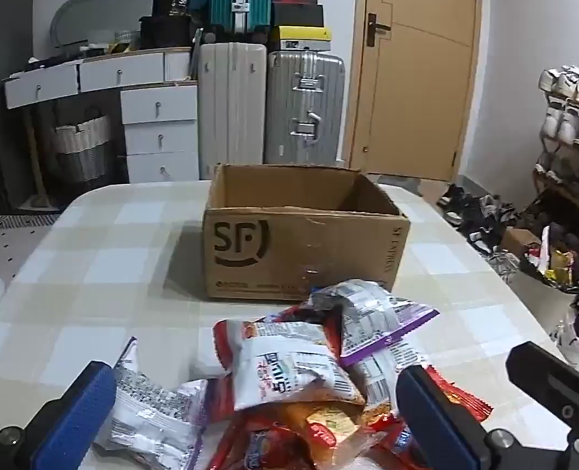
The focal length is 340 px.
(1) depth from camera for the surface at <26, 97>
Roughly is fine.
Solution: 53 inches.
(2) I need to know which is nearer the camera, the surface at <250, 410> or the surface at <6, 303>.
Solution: The surface at <250, 410>.
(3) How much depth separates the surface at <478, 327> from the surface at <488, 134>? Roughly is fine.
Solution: 86 inches.
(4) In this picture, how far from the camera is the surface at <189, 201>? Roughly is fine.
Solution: 25 inches.
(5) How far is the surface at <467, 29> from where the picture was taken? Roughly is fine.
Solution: 89 inches.
